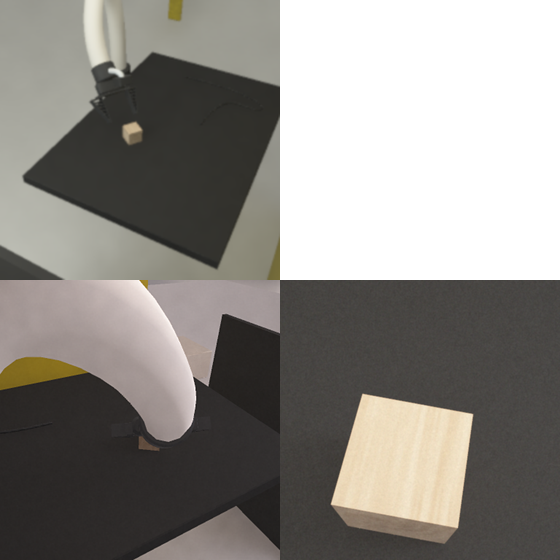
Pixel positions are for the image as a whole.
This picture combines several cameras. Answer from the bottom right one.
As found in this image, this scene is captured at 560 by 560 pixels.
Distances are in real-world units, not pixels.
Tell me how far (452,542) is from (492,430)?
5.6cm

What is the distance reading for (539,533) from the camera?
6.29 inches

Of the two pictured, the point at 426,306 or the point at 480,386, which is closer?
the point at 480,386

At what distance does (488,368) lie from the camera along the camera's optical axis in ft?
0.64

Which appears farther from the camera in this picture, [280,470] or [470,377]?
[470,377]

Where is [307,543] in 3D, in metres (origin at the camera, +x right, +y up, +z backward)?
(-0.046, -0.051, -0.155)

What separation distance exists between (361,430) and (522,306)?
13.4cm

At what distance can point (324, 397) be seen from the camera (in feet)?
0.60

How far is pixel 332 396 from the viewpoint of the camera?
0.18 m

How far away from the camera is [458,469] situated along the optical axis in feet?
0.42

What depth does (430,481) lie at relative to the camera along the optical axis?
12.5cm

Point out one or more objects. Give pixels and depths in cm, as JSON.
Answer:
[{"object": "cube", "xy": [404, 470], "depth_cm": 12.7}]

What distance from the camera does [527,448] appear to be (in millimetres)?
177

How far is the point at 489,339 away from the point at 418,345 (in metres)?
0.04

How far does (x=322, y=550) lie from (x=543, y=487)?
0.329ft

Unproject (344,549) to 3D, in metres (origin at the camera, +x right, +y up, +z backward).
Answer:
(-0.031, -0.053, -0.154)

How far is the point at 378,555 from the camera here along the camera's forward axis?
0.15 meters

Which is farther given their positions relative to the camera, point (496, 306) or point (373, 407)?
point (496, 306)
